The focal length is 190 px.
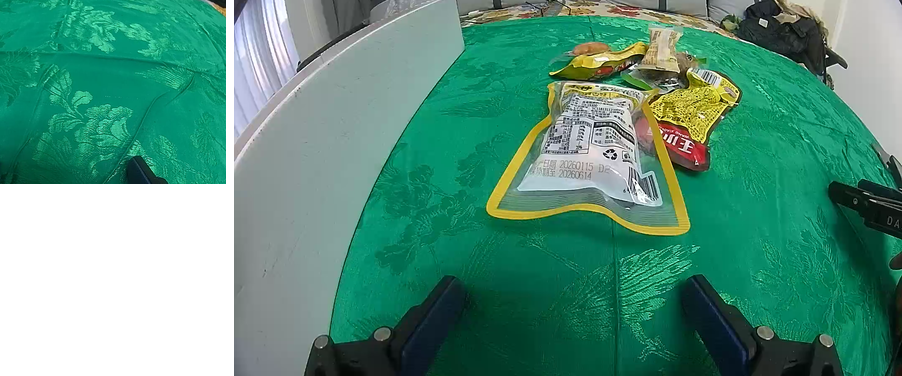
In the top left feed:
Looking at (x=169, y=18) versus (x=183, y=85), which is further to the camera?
(x=169, y=18)

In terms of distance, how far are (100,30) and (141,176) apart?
0.616 feet

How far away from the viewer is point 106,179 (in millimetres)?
113

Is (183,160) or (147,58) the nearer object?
(183,160)

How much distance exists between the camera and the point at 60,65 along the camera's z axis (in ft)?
0.577

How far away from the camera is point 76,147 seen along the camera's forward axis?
123mm

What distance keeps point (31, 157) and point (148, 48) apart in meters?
0.181

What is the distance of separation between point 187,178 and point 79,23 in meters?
0.217

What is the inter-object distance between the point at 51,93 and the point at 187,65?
0.165m

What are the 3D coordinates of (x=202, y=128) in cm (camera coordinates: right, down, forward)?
(8.5, 3.1, 16.0)

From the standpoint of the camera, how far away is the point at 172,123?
0.156 meters

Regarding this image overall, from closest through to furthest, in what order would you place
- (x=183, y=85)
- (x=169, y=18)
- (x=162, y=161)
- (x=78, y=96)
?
(x=162, y=161) → (x=78, y=96) → (x=183, y=85) → (x=169, y=18)

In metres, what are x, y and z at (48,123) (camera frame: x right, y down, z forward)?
(-0.047, 0.023, 0.131)

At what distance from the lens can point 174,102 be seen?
0.173 metres

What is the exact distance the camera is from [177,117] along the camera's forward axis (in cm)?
16.2

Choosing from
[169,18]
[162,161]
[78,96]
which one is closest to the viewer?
[162,161]

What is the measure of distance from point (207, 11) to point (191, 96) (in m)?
0.388

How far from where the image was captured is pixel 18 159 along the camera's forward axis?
4.22 inches

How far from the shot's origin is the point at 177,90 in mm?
185

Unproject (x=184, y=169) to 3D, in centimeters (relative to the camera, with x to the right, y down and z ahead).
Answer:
(5.8, 5.6, 13.0)

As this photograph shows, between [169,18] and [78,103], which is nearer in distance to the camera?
[78,103]

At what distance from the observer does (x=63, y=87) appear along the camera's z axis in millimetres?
157
